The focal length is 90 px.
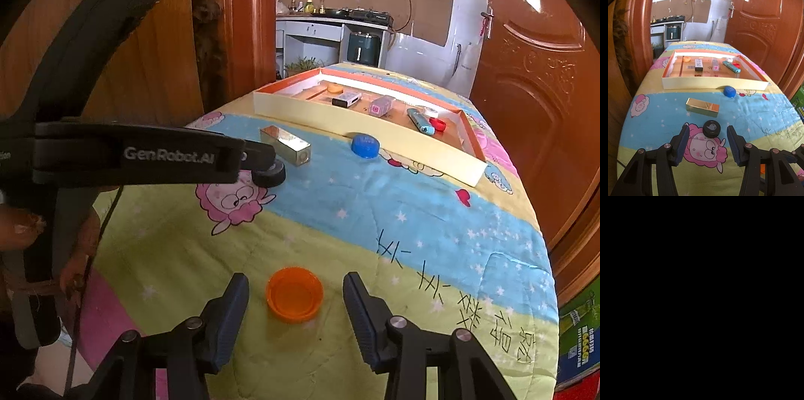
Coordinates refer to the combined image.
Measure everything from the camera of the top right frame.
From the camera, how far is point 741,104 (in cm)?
20.6

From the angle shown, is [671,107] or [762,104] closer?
[671,107]

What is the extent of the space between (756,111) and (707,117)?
11.8 centimetres

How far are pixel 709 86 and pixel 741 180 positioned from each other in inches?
8.14

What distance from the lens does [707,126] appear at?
145 mm

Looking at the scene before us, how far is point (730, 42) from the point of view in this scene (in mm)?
950

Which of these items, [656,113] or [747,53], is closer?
[656,113]

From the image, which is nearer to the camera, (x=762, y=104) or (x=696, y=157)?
(x=696, y=157)

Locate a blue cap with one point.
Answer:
[730, 91]

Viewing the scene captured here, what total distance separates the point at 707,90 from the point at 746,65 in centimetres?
24.1

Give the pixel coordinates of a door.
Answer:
[768, 29]

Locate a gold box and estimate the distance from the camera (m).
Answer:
(702, 109), 0.166 m

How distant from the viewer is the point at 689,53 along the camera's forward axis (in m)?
0.366

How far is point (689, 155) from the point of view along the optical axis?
11.8cm

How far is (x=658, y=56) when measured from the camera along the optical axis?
160.3 centimetres

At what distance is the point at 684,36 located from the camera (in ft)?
5.757

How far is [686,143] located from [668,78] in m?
0.146

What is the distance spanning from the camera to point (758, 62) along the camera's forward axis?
0.695 m

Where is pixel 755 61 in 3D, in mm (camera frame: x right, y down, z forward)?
(450, -344, 725)

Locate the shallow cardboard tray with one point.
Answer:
[713, 86]

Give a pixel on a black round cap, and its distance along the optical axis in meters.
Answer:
[711, 130], 0.141 meters

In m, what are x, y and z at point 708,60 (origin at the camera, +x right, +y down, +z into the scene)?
(0.010, -0.149, 0.355)
